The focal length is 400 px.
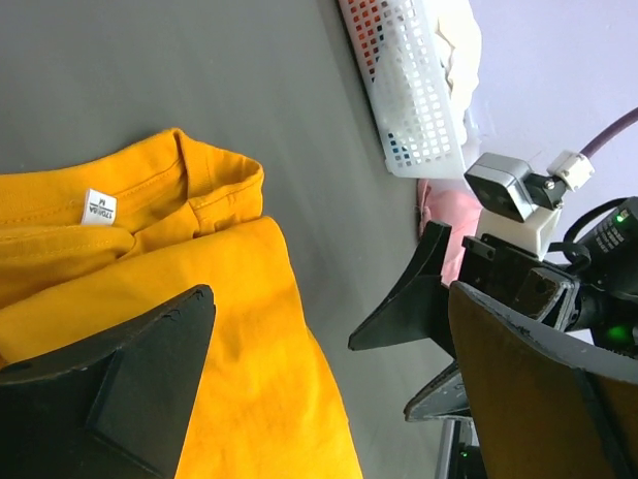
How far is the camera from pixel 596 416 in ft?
0.209

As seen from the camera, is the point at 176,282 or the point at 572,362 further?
the point at 176,282

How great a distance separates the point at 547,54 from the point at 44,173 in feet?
2.298

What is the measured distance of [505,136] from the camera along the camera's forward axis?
2.254 ft

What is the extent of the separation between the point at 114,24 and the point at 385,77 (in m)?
0.359

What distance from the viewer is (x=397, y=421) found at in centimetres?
44.7

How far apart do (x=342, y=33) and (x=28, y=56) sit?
40.5 cm

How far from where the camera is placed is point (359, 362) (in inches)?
15.22

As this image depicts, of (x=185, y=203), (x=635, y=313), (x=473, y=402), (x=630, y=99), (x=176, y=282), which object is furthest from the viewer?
(x=630, y=99)

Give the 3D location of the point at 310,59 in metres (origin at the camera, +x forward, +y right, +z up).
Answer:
(0.402, -0.009, 0.180)

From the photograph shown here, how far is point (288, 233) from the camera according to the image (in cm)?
31.5

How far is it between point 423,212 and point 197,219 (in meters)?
0.501

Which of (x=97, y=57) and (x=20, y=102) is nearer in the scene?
(x=20, y=102)

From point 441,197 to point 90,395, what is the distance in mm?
650

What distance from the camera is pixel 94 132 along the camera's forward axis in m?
0.186

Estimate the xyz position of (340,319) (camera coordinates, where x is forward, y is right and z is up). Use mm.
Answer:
(367, 19, -73)

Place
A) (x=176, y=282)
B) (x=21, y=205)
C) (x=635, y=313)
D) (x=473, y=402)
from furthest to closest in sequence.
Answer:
(x=635, y=313), (x=176, y=282), (x=21, y=205), (x=473, y=402)

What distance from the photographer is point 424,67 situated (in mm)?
473

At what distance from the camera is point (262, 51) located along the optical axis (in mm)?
327

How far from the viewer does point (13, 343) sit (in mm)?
128

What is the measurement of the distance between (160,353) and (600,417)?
0.312 ft

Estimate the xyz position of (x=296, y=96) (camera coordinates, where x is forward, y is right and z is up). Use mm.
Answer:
(364, -20, 129)

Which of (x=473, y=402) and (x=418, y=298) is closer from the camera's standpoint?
(x=473, y=402)
